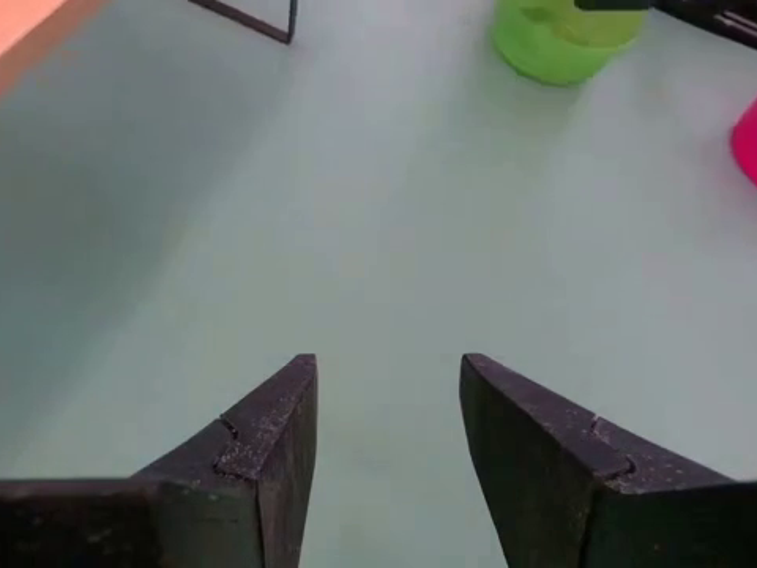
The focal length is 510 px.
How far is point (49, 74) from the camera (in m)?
0.35
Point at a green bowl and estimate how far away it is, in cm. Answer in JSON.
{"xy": [557, 40], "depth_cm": 38.3}
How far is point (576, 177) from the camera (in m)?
0.38
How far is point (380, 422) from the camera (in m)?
0.28
